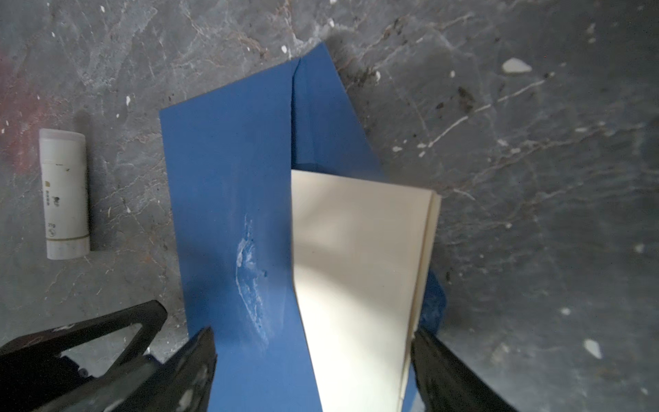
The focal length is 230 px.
camera to the spot at pixel (445, 101) distance pls
A. 100 mm
B. 175 mm
A
Give me the range from the camera to the spot at pixel (317, 393).
A. 130 mm
B. 86 mm
A
depth of the spot at pixel (198, 320)
A. 726 mm
B. 1540 mm
C. 162 mm
D. 343 mm
C
Tell me the distance between the spot at pixel (93, 310) and the spot at pixel (362, 78).
A. 469 mm
B. 291 mm
B
